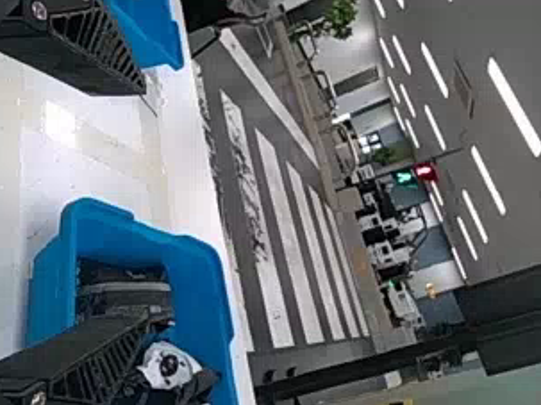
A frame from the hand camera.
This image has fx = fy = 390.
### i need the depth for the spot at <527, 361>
144.0 cm

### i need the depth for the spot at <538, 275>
148.0 cm

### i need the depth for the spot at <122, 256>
42.5 cm

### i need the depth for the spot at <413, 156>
860.7 cm

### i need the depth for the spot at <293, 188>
470.7 cm

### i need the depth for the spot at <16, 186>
36.8 cm

